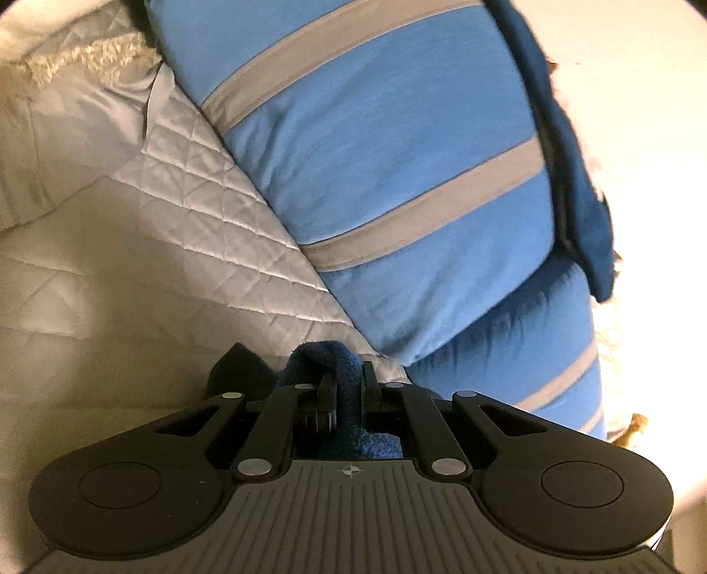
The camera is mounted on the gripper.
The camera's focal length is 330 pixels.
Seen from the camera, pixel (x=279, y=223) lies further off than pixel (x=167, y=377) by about 16.0cm.
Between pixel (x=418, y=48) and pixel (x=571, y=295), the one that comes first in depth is pixel (x=418, y=48).
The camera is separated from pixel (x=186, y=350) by 20.2cm.
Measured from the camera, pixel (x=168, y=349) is 19.0cm away.
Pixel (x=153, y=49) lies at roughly 20.2cm from the camera.
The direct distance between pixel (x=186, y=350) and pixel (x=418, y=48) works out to 31.4cm.
